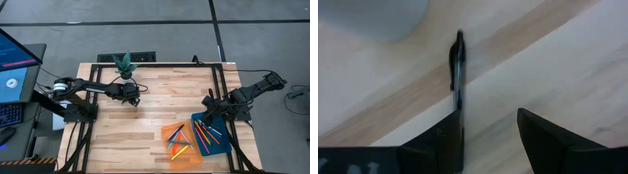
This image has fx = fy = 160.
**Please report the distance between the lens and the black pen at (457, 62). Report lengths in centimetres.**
Around 15.2 centimeters.

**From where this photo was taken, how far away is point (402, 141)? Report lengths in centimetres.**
Close to 15.6 centimeters.

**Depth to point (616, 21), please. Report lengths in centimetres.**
About 14.4 centimeters.

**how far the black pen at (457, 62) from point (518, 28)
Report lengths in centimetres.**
Straight line: 6.7 centimeters.

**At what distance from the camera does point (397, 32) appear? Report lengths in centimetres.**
Roughly 14.2 centimeters.

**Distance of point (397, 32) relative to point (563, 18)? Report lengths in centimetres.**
Best guess: 15.5 centimeters.

